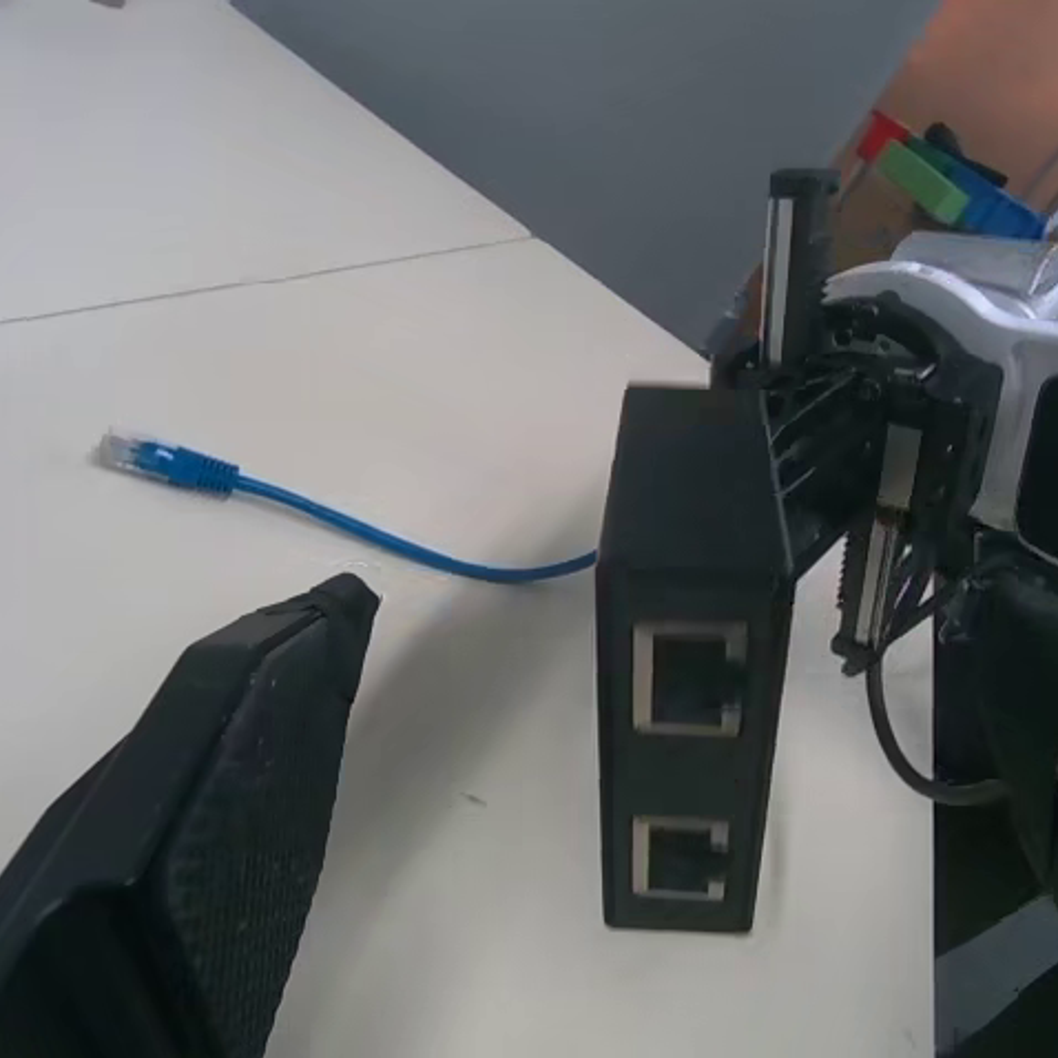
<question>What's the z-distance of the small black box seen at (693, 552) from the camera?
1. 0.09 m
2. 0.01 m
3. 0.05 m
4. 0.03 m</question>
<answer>1</answer>
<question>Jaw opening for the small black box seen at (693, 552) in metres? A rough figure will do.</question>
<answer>0.02 m</answer>
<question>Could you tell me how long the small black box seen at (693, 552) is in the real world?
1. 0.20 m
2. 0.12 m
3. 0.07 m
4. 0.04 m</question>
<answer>3</answer>
